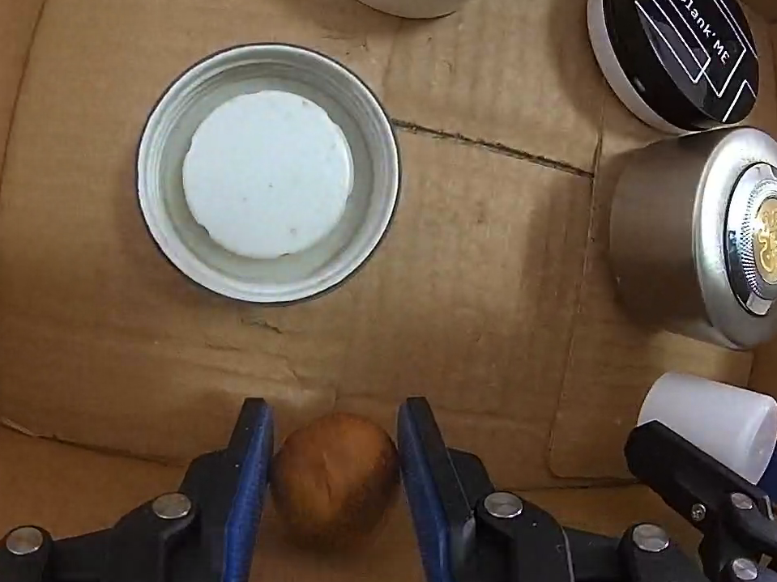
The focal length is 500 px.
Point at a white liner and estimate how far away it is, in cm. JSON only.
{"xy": [268, 175], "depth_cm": 12.4}
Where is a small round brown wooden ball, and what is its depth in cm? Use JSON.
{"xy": [335, 481], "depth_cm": 10.6}
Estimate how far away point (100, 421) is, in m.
0.151
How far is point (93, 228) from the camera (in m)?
0.144
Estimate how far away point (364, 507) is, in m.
0.107
